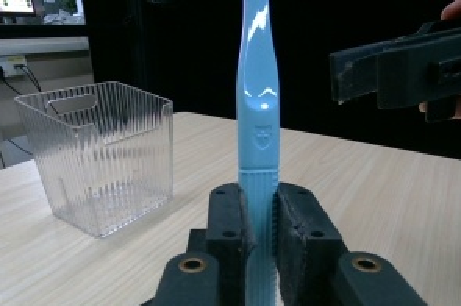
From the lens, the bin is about 27.0 cm away.
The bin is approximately 12.2 cm in width.
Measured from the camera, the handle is 8.8 cm away.
